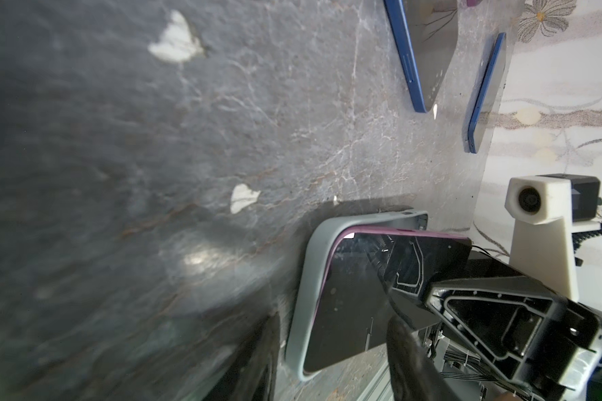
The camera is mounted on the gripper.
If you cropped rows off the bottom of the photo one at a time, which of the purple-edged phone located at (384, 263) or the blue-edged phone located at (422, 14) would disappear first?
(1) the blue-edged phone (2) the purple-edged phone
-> 2
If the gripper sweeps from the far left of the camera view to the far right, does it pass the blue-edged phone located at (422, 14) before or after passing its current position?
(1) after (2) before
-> 1
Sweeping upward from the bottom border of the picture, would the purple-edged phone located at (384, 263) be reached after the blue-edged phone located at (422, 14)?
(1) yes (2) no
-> 2
